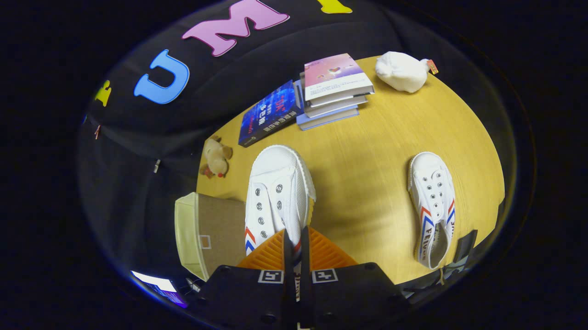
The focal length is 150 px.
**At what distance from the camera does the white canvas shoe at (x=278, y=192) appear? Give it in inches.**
~6 in

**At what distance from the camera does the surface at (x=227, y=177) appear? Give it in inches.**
~21 in

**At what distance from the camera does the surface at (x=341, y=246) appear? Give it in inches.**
~10 in

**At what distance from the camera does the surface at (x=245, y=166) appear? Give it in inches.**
~19 in

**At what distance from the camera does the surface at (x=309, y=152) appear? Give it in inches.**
~15 in

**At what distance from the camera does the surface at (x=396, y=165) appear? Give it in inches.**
~10 in

